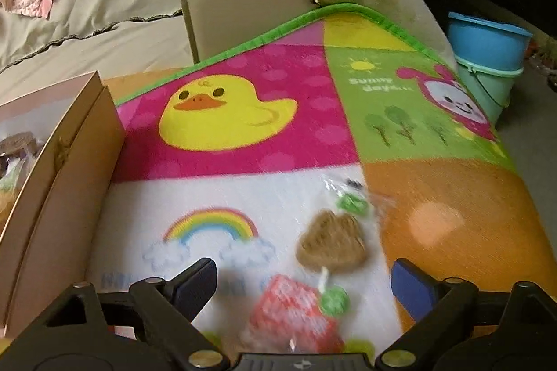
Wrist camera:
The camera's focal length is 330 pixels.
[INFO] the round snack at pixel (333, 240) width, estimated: 3 cm
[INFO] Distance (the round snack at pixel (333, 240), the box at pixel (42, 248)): 15 cm
